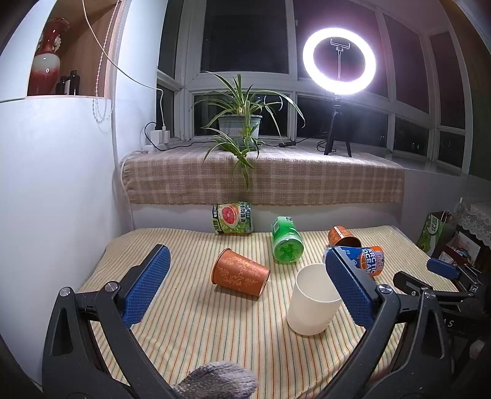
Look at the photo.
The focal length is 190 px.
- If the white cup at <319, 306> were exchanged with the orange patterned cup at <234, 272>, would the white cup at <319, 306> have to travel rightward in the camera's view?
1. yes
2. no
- 2. no
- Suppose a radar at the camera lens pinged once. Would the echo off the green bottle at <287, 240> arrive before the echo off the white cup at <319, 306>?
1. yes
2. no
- 2. no
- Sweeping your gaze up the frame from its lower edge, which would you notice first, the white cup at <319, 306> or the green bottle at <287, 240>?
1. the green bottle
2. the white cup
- 2. the white cup
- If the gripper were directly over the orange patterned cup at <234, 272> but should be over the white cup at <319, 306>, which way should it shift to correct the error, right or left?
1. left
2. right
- 2. right
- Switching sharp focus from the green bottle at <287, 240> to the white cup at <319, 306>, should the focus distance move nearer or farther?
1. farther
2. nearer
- 2. nearer
